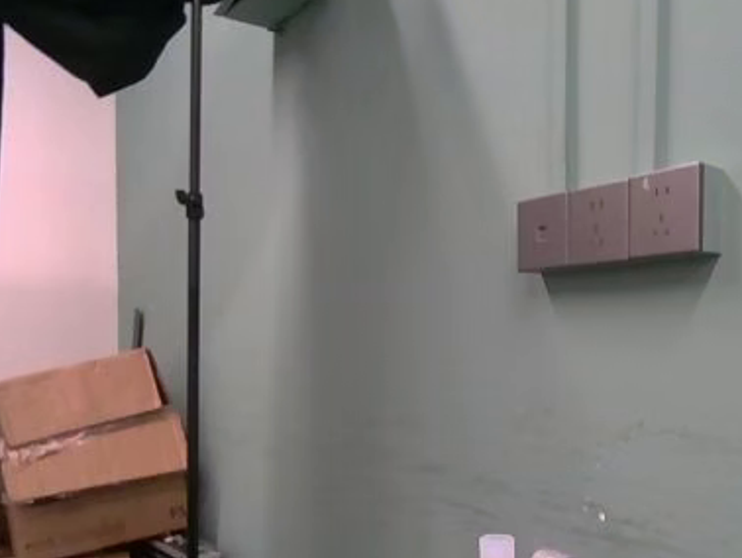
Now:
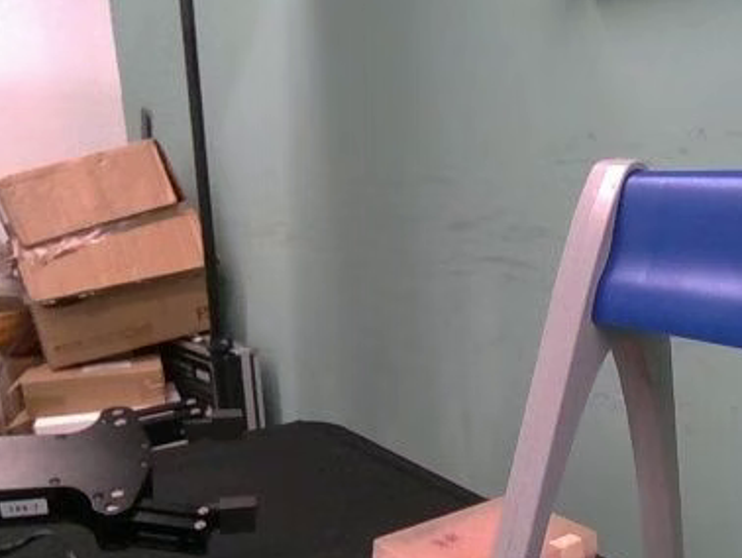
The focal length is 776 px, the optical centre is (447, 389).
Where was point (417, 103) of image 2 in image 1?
[393, 354]
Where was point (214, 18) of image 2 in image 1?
[213, 247]
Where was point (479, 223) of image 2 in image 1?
[446, 469]
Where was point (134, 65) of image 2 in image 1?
[132, 271]
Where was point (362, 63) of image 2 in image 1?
[345, 312]
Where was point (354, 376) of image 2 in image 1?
out of view
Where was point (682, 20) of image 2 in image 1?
[622, 331]
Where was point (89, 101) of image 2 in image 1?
[86, 298]
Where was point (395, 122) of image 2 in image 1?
[373, 367]
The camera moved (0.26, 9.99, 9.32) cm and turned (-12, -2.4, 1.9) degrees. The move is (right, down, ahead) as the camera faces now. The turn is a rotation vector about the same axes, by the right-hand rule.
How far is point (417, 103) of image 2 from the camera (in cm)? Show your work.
Same point in image 1: (393, 354)
Lens distortion: small
With the camera's turn undone = (393, 354) rotated by (12, 2.4, -1.9) degrees = (421, 189)
Parallax in y = 189 - 103 = 86 px
Pixels from centre = 189 - 389 = -200 px
Depth = (focal length * move down - pixels from centre * move ahead) / parallax = (776 * 9.99 - (-200) * 9.32) / 86 = (7752.24 - (-1864)) / 86 = 9616.24 / 86 = 111.8 cm
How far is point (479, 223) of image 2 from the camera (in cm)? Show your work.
Same point in image 1: (446, 469)
Lens distortion: small
With the camera's turn undone = (446, 469) rotated by (12, 2.4, -1.9) degrees = (479, 305)
Parallax in y = 305 - 223 = 82 px
Pixels from centre = 305 - 389 = -84 px
Depth = (focal length * move down - pixels from centre * move ahead) / parallax = (776 * 9.99 - (-84) * 9.32) / 82 = (7752.24 - (-782.88)) / 82 = 8535.12 / 82 = 104.1 cm
